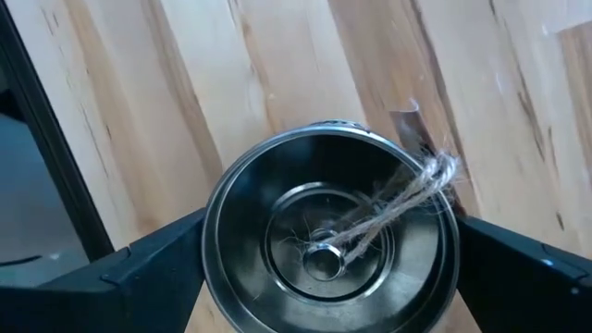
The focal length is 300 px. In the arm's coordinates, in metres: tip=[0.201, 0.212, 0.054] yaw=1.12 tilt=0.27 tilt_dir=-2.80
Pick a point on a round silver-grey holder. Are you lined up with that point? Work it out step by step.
Round silver-grey holder: at (287, 288)
Going straight down, the gripper lands at: (330, 217)
Gap right in the picture ≈ -0.012 m
Gap up in the picture ≈ -0.023 m
Picture right, in the arm's axes = (cos(yaw), sin(yaw)) = (cos(1.12), sin(1.12)) = (0.436, 0.900)
Picture up, in the arm's axes = (-sin(yaw), cos(yaw)) = (-0.900, 0.436)
Move = gap right * picture right + gap up * picture up = -0.012 * (0.436, 0.900) + (-0.023) * (-0.900, 0.436) = (0.015, -0.021) m
New position = tip + move = (0.201, 0.212) + (0.015, -0.021) = (0.216, 0.191) m
Distance to move = sqrt(0.015^2 + (-0.021)^2) = 0.026 m
Lined up (within 0.02 m)? 0.026 >= 0.02, so no
